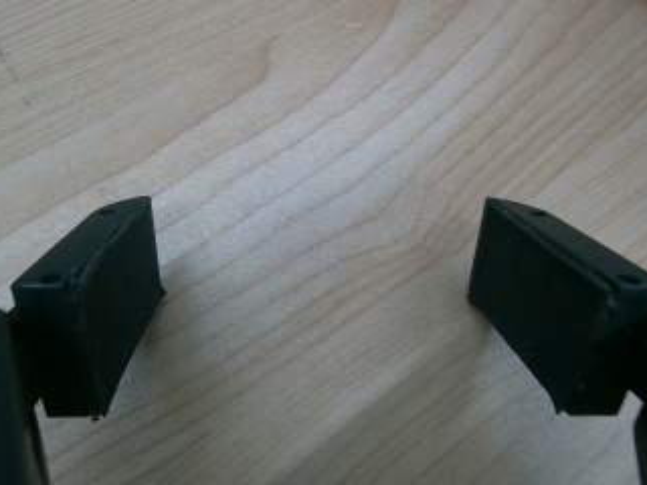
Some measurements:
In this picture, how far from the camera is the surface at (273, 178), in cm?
Close to 11.8cm.

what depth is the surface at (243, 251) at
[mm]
Its depth is about 109mm.

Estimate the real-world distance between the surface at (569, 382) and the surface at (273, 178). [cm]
I get 8.0cm.

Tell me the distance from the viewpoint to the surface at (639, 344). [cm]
Its depth is about 6.9cm.

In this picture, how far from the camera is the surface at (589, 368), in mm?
It's about 71mm away.

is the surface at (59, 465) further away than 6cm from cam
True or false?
true

